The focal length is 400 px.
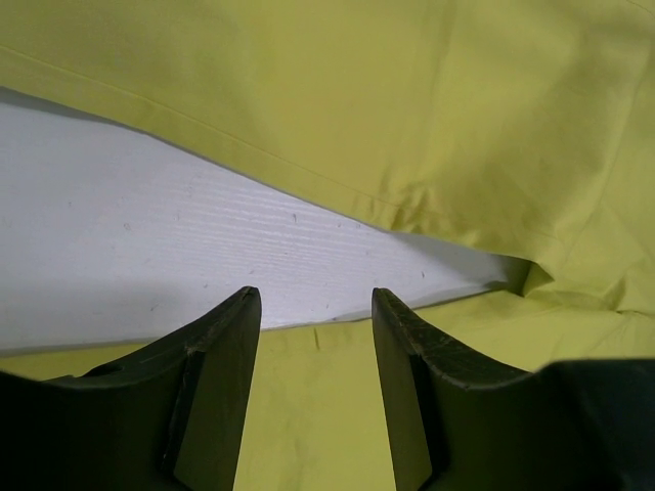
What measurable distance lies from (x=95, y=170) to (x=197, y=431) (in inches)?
6.26

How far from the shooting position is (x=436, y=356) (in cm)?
8.2

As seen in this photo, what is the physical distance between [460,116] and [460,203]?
0.195 feet

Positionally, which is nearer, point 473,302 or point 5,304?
point 5,304

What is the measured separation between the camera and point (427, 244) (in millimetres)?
284

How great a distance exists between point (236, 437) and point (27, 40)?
18.2 centimetres

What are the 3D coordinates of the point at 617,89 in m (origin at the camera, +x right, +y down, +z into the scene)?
(0.237, -0.133, 0.326)

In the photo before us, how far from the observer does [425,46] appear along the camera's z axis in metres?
0.25

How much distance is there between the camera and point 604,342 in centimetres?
39.7

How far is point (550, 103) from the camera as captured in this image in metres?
0.30

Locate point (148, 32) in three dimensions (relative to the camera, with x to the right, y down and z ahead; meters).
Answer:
(-0.081, -0.098, 0.176)

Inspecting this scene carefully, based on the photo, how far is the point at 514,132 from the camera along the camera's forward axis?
0.967ft

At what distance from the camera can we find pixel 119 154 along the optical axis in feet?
0.64

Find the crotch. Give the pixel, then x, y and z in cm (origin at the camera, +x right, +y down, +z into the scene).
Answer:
(526, 273), at (16.3, 1.9, 33.1)

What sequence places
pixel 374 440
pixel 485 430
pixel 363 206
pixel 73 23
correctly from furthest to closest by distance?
pixel 374 440 → pixel 363 206 → pixel 73 23 → pixel 485 430

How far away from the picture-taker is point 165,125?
0.20m

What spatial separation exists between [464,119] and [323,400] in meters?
0.21

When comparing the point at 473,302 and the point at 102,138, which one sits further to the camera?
the point at 473,302
